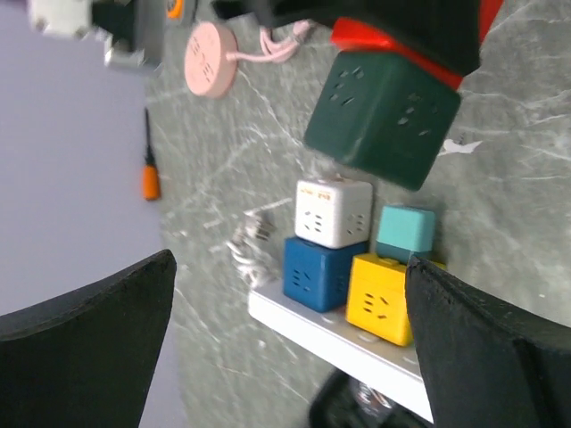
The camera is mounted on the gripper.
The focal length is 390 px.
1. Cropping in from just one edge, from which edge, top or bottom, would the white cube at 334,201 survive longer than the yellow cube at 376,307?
bottom
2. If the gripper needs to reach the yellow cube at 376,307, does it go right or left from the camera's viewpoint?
right
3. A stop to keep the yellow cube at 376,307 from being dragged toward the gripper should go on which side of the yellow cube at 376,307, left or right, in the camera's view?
left
